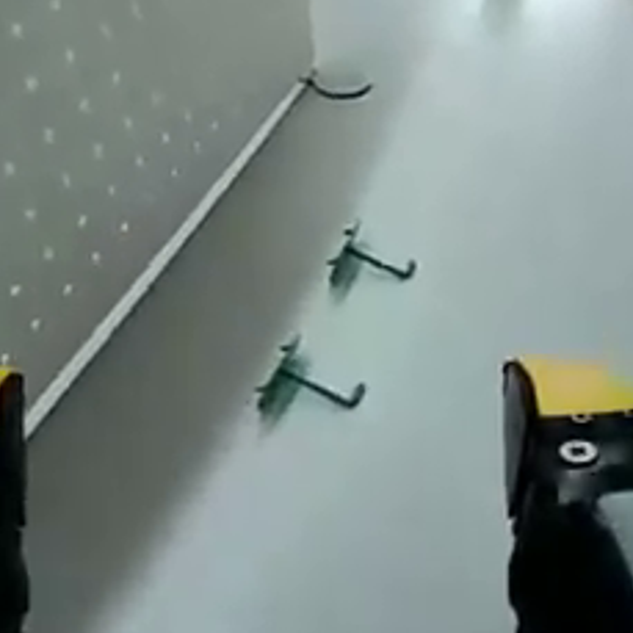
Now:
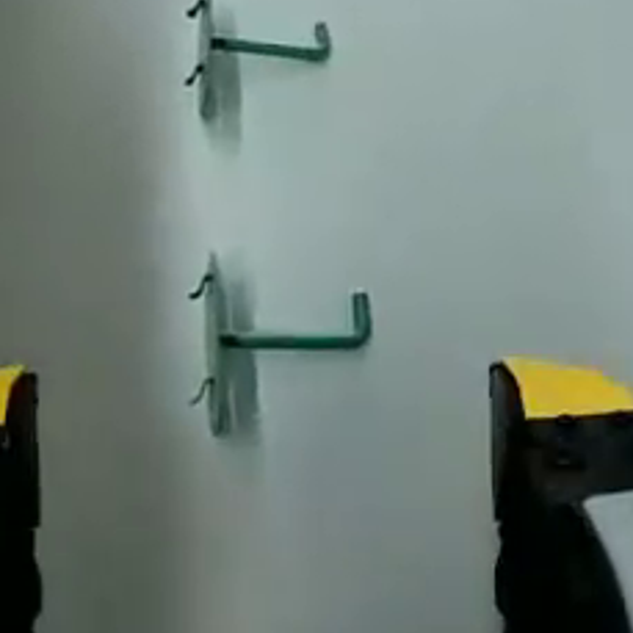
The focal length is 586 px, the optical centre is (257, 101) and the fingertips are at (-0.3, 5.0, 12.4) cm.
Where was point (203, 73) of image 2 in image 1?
[338, 263]
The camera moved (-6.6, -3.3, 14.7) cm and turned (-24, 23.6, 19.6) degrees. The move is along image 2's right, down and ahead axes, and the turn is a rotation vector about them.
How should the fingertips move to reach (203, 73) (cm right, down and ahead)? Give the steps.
Match in image 1: (338, 263)
Lens distortion: too large to triangulate
Depth by eye ≈ 17.0 cm
Right of the camera = (x - centre x) * depth / focal length = (203 - 257) * 17.0 / 586 = -1.6 cm
Down from the camera = (y - centre y) * depth / focal length = (73 - 101) * 17.0 / 586 = -0.8 cm
Offset = (right, down, depth) - fingertips = (-1.6, -0.8, 17.0) - (-0.3, 5.0, 12.4) = (-1.3, -5.8, 4.6) cm
If I closed now, would that point be between the fingertips? no
